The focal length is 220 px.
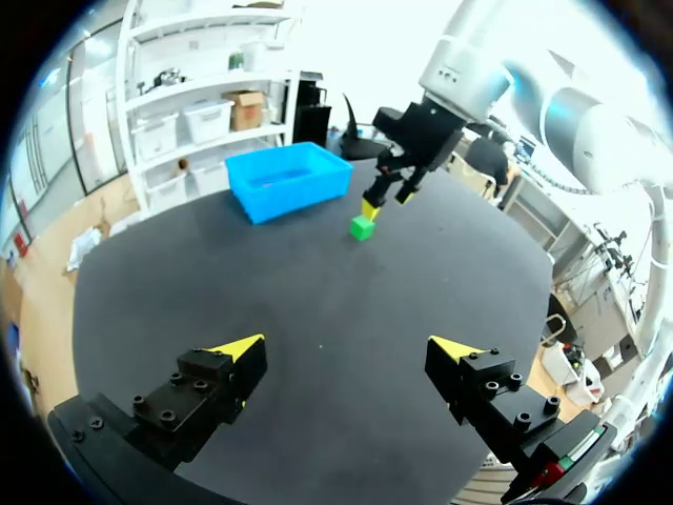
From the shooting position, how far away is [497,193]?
1.753 m

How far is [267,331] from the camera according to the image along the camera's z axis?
0.247 metres

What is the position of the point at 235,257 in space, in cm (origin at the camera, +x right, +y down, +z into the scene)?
(-17.1, 0.0, 31.3)

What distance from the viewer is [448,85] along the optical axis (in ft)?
0.515

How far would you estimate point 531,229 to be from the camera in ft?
6.434

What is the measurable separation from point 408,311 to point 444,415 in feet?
0.523

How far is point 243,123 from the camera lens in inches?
44.07

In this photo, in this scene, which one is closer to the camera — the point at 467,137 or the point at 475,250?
the point at 475,250

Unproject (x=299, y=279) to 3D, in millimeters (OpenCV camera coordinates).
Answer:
(-67, 31, 310)

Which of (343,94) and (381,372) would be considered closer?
(381,372)

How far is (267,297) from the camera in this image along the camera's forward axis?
0.279 meters

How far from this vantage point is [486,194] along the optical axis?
1.459m

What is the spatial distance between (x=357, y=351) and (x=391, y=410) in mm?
86

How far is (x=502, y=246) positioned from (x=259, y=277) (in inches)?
23.05

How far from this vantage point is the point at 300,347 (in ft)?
0.799

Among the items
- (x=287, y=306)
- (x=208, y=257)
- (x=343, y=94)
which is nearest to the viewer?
(x=287, y=306)

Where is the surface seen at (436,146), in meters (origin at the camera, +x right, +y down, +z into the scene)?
(0.105, -0.128, 0.219)

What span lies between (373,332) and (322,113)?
1798 millimetres

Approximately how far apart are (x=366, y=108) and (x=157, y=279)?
2621mm

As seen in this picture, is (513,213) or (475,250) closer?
(475,250)

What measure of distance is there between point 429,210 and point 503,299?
11.05 inches

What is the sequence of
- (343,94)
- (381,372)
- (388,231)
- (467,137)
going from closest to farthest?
(381,372)
(388,231)
(343,94)
(467,137)

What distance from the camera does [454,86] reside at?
154 mm
